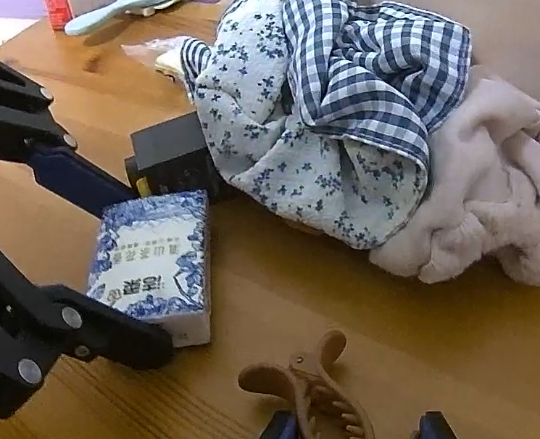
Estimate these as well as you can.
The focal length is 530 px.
Query: Please tell me the depth of the point at (189, 291) as seen from the camera.
Result: roughly 17.1 cm
Query: How far is the point at (11, 277) from me, looking through this camera?
Result: roughly 13.0 cm
Query: How much distance lies between the point at (348, 27) and the point at (81, 98), point to point?
Result: roughly 20.9 cm
Query: So how far is the point at (301, 208) from the point at (11, 277)?
Result: roughly 9.5 cm
Query: How far do you reckon the point at (272, 173) is from the point at (189, 291)?
Result: roughly 4.9 cm
